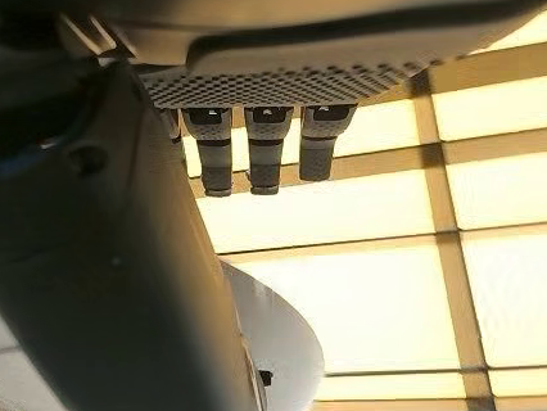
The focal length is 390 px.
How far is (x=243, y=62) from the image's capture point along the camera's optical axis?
0.06 metres

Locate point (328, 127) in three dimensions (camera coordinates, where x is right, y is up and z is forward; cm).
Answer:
(1.9, 2.7, 14.4)

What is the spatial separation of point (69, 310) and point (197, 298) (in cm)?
2.0

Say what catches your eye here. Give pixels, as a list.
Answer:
- plate [288,344]

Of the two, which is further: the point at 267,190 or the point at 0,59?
the point at 267,190

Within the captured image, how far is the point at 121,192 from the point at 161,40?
0.02 meters

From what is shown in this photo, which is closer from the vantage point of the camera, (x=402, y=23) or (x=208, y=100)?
(x=402, y=23)

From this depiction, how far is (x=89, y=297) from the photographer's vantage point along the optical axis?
54mm

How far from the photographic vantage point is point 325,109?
0.434 ft

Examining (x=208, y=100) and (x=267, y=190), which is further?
(x=267, y=190)

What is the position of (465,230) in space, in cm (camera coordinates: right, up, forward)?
(40.2, -5.7, 87.5)

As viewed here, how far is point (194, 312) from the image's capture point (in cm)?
6.4

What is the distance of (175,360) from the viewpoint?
0.06 metres

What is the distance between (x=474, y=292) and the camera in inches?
33.19

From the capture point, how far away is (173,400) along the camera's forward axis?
6.8 cm

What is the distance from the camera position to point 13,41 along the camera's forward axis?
0.04 m
